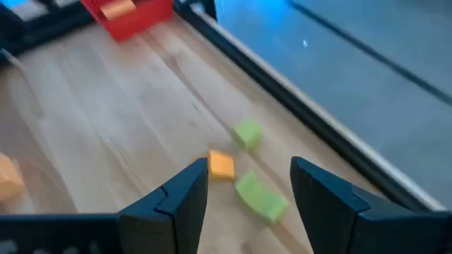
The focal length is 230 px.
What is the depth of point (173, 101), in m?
0.377
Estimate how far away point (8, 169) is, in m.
0.298
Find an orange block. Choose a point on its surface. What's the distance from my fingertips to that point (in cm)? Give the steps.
Where the fingertips would meet: at (252, 166), depth ≈ 10.9 cm
Orange block: at (220, 159), depth ≈ 30.4 cm
Ahead = object depth - fingertip depth = 30.4 - 10.9 = 19.5 cm
Right of the fingertips ≈ -2.3 cm
Down from the fingertips ≈ 2.4 cm
Distance = sqrt(ahead^2 + right^2 + down^2) = sqrt(19.5^2 + (-2.3)^2 + 2.4^2) = 19.8 cm
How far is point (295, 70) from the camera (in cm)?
157.5
